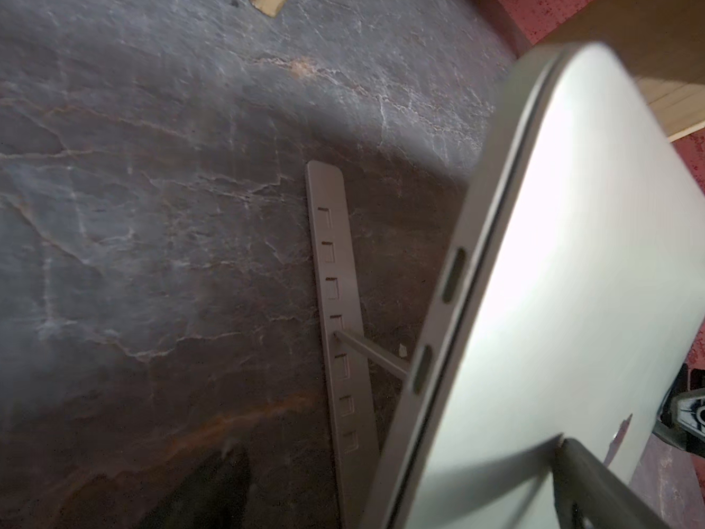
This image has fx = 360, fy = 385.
### How far do I need to slide sideways to line up with the silver stand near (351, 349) (centimeters)?
left 2.3

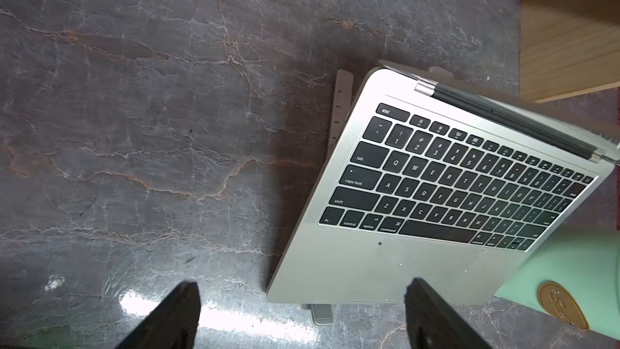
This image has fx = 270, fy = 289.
### How far do I need to slide sideways to line up with the green pencil cup near (601, 264) (centimeters)?
right 29.3

